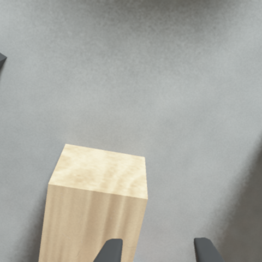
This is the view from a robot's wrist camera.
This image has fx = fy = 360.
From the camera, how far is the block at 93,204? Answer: 15.9 cm
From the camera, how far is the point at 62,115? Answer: 19.0 cm
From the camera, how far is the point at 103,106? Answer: 18.8 cm
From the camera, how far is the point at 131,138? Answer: 19.4 cm
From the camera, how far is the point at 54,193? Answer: 15.7 cm
